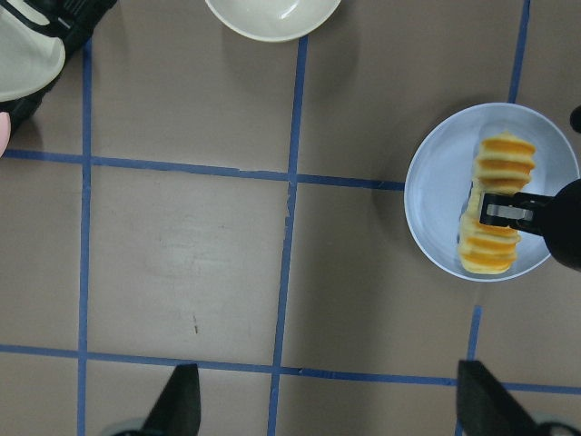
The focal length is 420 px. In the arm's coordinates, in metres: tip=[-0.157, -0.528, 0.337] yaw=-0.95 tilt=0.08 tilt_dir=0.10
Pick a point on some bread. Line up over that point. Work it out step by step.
Bread: pixel (503, 163)
Where the gripper would land: (294, 255)
Error right in the image ≈ 0.221 m
Error up in the image ≈ 0.100 m
Image right, in the arm's axes = (cos(yaw), sin(yaw)) = (cos(-0.95), sin(-0.95)) = (0.582, -0.813)
Image up, in the arm's axes = (-sin(yaw), cos(yaw)) = (0.813, 0.582)
Move = error right · image right + error up · image up = 0.221 · (0.582, -0.813) + 0.100 · (0.813, 0.582) = (0.210, -0.121) m
Goal = tip + move = (-0.157, -0.528) + (0.210, -0.121) = (0.053, -0.649) m
Length of the move = √(0.210² + (-0.121)²) = 0.242 m
Lined up to begin with (within 0.02 m)? 0.242 ≥ 0.02, so no
